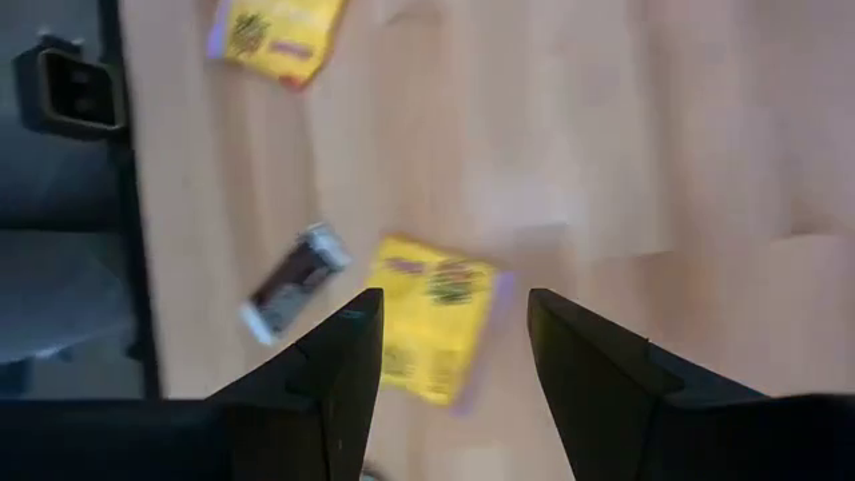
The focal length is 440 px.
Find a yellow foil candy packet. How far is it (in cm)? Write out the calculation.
Position in the image: (437, 285)
Opposite edges: (399, 385), (443, 252)
Apparent span = √((443 − 399)² + (385 − 252)²) = 140 px
Actual span ≈ 7.6 cm
Distance = focal length × actual span ÷ apparent span = 440 × 7.6 ÷ 140 = 23.9 cm
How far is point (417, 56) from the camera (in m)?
0.24
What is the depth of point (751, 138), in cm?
18.9
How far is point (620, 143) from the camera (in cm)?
20.5
